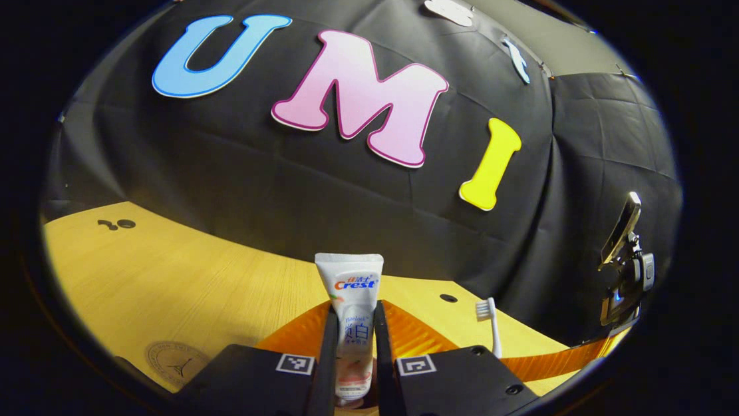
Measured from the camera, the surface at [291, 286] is 38 cm away.
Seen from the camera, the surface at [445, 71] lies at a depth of 45 cm.
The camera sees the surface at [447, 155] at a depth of 52 cm.
